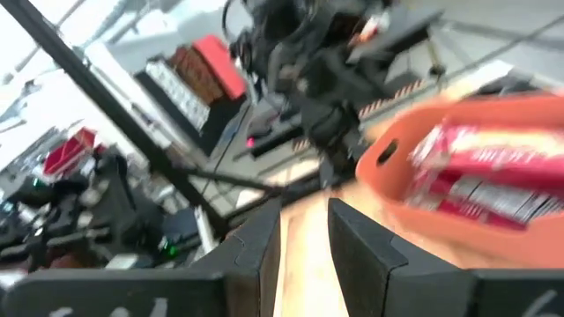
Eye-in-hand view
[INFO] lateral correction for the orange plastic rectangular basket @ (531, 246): right
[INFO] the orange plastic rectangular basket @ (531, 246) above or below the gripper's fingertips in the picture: below
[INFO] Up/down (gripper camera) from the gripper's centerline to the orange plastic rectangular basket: down
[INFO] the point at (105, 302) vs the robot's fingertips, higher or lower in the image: lower
